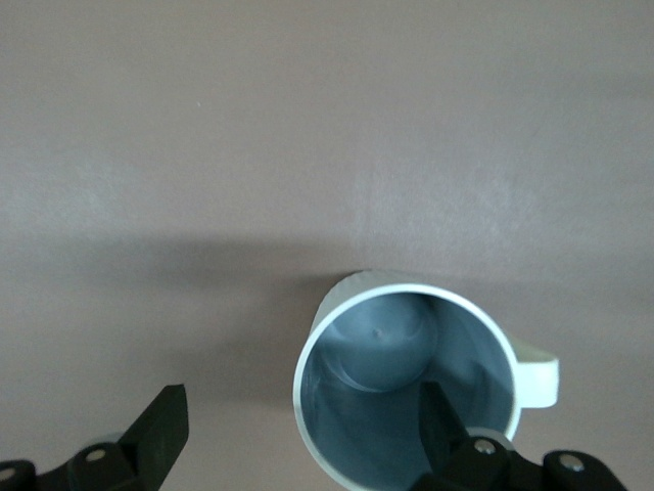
From where the picture was taken, pixel (402, 367) is about 22.9 cm away.
In camera coordinates, pixel (510, 239) has a depth of 23.2 cm.
From where the picture was taken, pixel (98, 149) is about 23.7 cm away.
The distance from the camera to the cup at (409, 338) is 22.9 cm.
Pixel (125, 119) has a depth from the camera of 23.6 cm.
